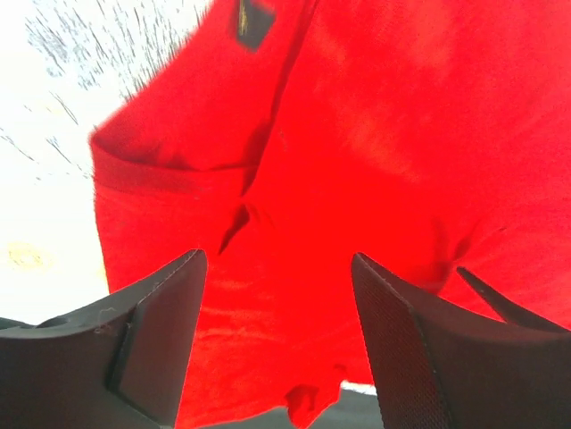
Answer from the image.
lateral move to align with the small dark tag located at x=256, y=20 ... left: 0.3 inches
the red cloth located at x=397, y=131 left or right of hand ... right
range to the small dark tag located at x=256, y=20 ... 5.4 inches
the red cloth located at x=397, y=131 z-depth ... 7.1 inches
